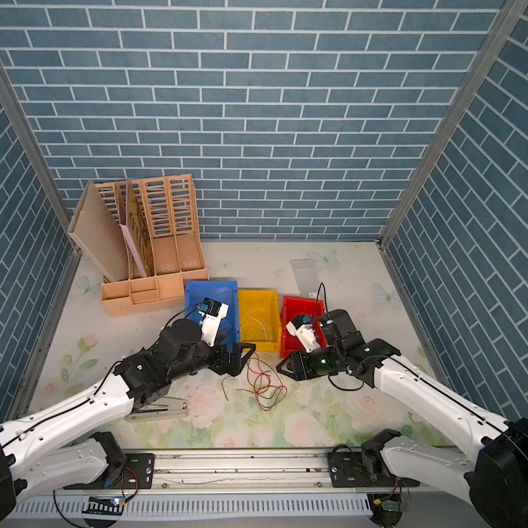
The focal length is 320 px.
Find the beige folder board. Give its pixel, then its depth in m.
(93, 223), 0.990 m
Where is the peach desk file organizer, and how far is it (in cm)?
(166, 209), 111.6 cm
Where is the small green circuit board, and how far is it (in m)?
(394, 506), 0.717 m
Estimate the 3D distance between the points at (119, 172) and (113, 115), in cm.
18.7
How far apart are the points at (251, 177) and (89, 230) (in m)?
0.541
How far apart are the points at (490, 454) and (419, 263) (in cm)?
78.3
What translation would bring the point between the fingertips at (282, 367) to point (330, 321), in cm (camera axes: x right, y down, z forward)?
7.1, -13.8, -14.5
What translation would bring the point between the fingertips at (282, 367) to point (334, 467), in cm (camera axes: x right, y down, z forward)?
10.9, 21.3, -6.5
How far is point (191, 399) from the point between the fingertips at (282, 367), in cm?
25.6
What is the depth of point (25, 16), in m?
0.734
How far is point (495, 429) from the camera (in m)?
0.435
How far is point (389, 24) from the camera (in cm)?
74.5
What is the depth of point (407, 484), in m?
0.734
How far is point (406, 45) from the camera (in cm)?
78.3
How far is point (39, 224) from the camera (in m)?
1.040
